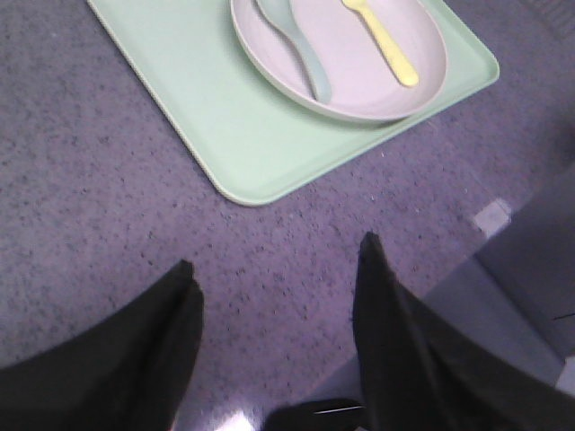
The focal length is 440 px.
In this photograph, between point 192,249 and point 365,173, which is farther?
point 365,173

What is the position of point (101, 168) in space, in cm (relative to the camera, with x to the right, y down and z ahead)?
(-13.6, -2.0, 32.1)

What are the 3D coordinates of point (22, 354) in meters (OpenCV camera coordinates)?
(-0.153, 0.091, 0.255)

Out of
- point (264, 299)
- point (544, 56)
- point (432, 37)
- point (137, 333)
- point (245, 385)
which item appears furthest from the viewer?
point (544, 56)

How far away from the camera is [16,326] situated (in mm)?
261

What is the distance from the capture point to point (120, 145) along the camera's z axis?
33.4 cm

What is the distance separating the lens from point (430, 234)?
0.381m

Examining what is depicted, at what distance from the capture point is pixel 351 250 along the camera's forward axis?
35.1 cm

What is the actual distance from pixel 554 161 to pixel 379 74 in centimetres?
21.1

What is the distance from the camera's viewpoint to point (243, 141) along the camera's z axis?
367 millimetres

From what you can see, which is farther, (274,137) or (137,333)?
(274,137)

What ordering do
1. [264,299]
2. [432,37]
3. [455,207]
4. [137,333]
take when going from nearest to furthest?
1. [137,333]
2. [264,299]
3. [455,207]
4. [432,37]

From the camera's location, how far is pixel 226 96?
0.383 metres

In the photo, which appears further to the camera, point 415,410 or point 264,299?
point 264,299

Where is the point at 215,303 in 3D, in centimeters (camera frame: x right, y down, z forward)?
(-5.0, 7.3, 30.1)

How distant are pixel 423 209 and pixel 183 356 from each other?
322mm

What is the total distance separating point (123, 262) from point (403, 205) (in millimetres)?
234

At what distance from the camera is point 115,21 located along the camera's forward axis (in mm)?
383

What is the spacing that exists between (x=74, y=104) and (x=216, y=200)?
131mm

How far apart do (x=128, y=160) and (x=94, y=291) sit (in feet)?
0.327

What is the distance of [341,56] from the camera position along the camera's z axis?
449 mm

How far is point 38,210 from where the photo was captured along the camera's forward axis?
295 mm

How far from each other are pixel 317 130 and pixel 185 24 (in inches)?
6.14
